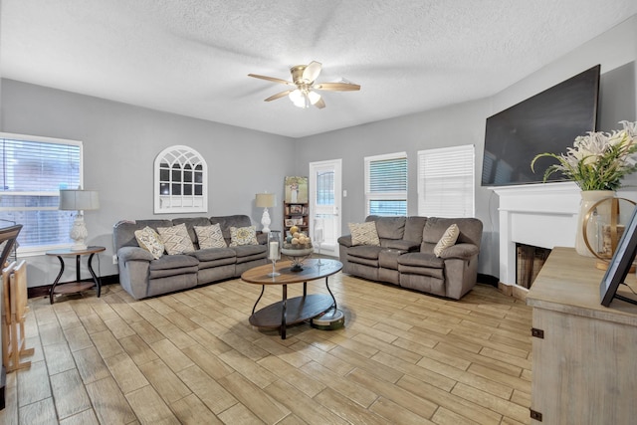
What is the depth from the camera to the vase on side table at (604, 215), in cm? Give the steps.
Edge pixels: (598, 190), (590, 256)
Physical span across the view ≈ 32.0 cm
Span in pixels = √((598 − 590)² + (256 − 190)²) = 66 px
Focal length ≈ 290 px
Distance from the camera = focal length × physical span / span in pixels = 290 × 32.0 / 66 = 140.6 cm
